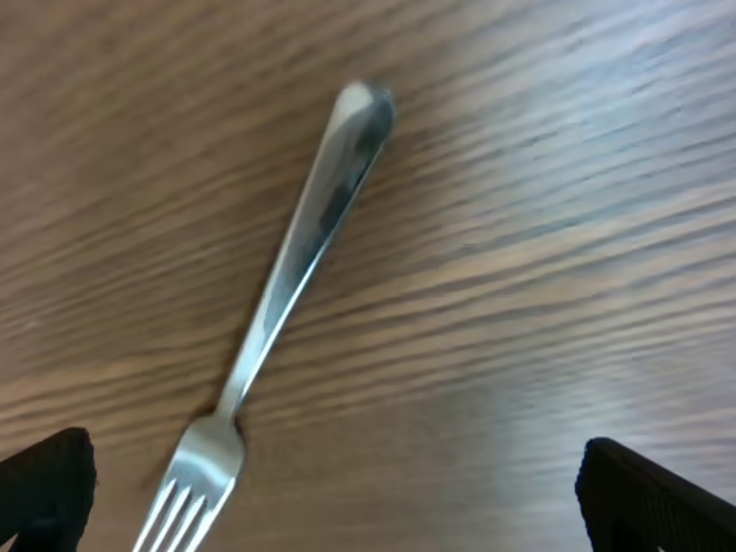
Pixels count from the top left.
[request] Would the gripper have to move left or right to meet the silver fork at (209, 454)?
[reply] left
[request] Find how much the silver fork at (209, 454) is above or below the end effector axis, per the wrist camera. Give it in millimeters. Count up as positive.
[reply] -72
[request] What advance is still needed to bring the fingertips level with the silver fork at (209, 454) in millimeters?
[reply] 69
